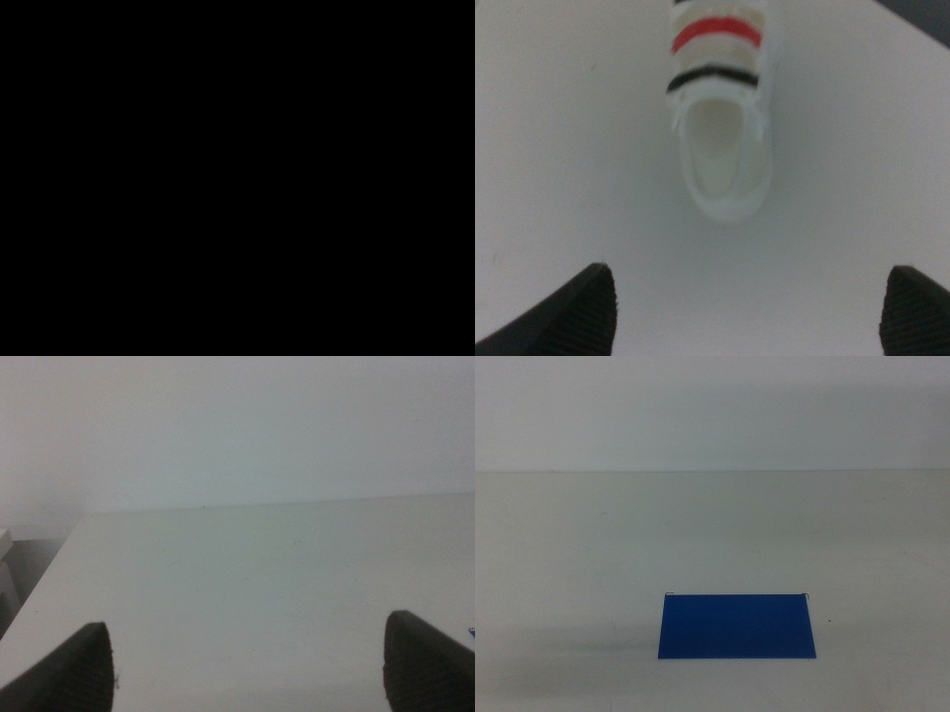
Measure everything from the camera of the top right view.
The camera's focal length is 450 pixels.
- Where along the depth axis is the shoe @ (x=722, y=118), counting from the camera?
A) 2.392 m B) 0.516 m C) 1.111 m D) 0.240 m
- D)
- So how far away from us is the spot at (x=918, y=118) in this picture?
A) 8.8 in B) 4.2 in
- A)
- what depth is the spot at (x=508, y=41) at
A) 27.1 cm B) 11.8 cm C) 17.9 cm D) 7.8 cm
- A)
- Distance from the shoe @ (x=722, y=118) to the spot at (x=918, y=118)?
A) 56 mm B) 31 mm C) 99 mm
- C)
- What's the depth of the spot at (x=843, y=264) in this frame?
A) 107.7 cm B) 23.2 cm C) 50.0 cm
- B)
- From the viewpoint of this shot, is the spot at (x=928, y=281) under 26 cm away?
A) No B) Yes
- B)
